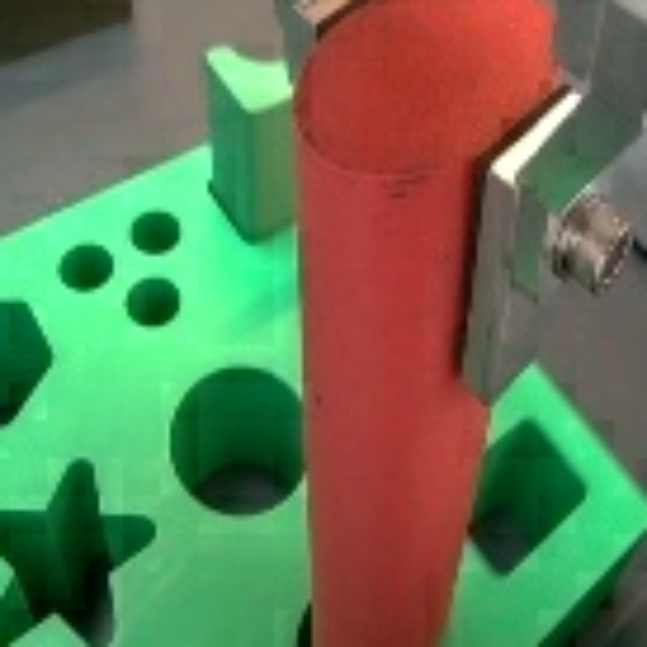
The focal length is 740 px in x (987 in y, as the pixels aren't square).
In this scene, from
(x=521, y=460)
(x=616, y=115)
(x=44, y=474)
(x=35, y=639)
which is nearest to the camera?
(x=616, y=115)

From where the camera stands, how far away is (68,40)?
486 mm

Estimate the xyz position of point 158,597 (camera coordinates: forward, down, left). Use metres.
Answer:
(0.242, 0.068, 0.054)

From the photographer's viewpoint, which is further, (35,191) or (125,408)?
(35,191)

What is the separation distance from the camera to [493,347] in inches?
5.13

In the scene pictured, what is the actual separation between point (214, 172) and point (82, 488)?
4.85 inches

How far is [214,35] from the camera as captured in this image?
0.504 metres

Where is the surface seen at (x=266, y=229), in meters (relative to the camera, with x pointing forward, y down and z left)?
(0.332, -0.030, 0.024)

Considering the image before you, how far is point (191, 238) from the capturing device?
331 mm

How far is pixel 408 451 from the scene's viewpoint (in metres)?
0.150

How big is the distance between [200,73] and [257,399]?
231mm

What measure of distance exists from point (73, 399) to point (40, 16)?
25.6cm

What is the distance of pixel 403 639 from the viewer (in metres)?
0.191

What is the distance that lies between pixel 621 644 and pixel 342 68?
23.8 centimetres

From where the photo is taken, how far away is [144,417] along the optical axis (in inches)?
11.00

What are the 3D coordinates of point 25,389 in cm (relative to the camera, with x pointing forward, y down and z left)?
(33.1, 2.2, 13.0)

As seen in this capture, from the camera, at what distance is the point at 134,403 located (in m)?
0.283

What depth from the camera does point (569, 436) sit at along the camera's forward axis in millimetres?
289

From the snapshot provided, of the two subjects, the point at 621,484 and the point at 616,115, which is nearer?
the point at 616,115

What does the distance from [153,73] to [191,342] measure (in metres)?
0.220

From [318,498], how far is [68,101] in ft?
1.137

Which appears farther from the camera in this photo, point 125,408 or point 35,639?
point 125,408

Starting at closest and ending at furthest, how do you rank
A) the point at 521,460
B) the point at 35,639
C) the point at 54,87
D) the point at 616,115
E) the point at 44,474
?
the point at 616,115
the point at 35,639
the point at 44,474
the point at 521,460
the point at 54,87
